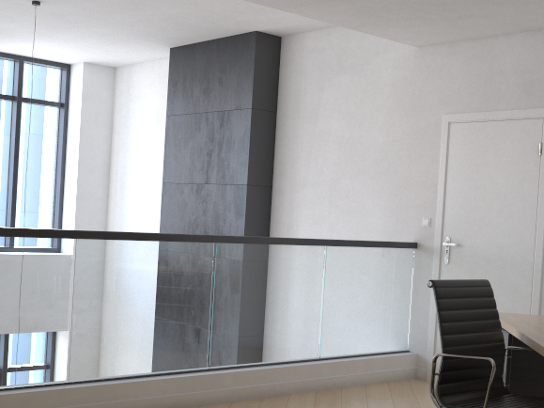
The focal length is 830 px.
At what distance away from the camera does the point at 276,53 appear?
8205 millimetres

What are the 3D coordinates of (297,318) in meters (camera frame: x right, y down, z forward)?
(0.18, 0.82, 5.98)

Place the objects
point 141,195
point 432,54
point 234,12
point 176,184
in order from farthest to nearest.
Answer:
point 141,195 → point 176,184 → point 234,12 → point 432,54

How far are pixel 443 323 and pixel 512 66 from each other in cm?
293

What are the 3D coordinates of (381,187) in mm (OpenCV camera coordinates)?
(939, -139, 7113)

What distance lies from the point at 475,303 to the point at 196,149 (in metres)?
5.03

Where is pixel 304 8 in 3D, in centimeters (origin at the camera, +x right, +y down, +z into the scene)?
(23, -136, 585)

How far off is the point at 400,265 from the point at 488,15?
2078 millimetres

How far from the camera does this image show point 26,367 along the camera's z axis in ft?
15.3

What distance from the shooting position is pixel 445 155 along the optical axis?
660 cm

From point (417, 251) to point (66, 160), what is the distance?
18.1ft

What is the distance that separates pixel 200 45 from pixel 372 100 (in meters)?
2.32

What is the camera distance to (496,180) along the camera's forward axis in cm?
623

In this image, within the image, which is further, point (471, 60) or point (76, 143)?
point (76, 143)

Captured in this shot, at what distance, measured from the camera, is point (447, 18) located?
19.2ft

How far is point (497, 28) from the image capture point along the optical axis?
606 centimetres

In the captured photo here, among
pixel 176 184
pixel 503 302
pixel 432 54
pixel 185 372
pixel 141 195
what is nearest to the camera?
pixel 185 372

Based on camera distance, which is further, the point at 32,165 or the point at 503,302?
the point at 32,165

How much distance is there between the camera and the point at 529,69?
6073 millimetres

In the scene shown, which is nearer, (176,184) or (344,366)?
(344,366)

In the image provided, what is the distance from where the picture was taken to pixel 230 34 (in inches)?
326

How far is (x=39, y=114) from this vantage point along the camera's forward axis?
34.7ft

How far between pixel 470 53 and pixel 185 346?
3.16 metres
